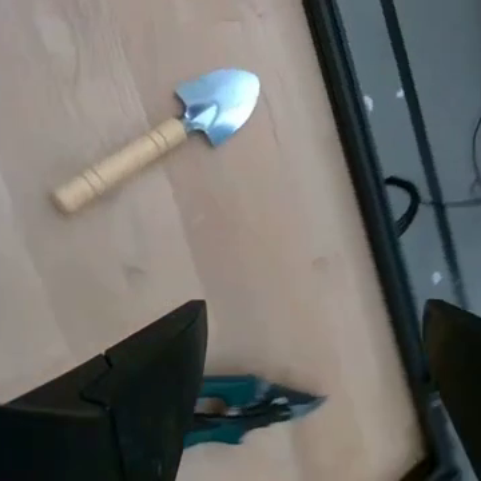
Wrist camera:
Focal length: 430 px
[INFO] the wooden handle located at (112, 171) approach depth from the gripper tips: 178 mm
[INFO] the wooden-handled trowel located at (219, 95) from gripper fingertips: 248 mm
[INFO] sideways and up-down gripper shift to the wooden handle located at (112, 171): 112 mm to the left / 3 mm up
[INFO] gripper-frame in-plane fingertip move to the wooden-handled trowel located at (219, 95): 49 mm to the left / 48 mm up
